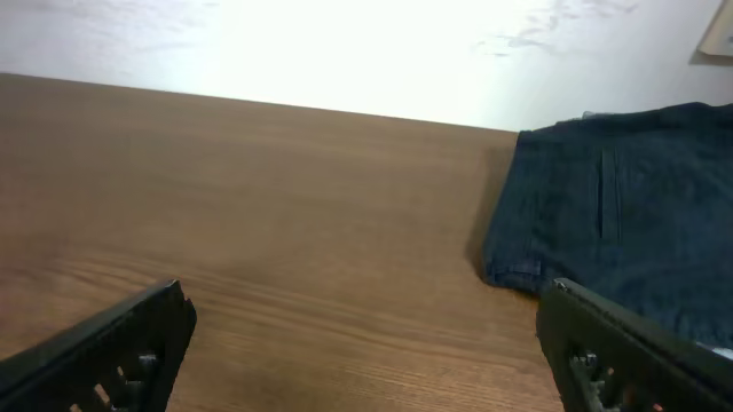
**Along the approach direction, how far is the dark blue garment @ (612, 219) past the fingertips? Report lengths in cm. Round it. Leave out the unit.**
20

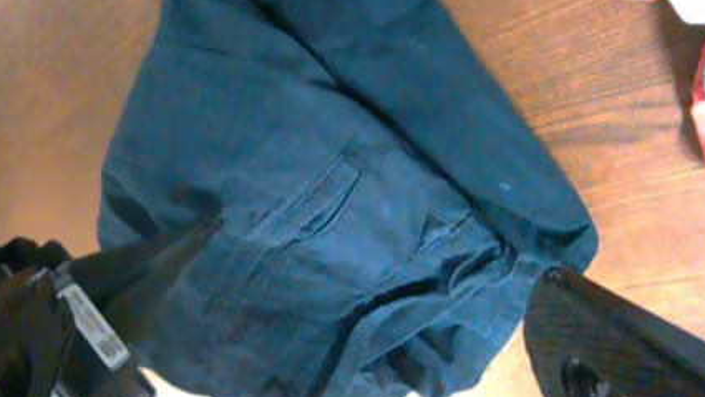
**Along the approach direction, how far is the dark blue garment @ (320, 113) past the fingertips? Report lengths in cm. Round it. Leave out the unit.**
17

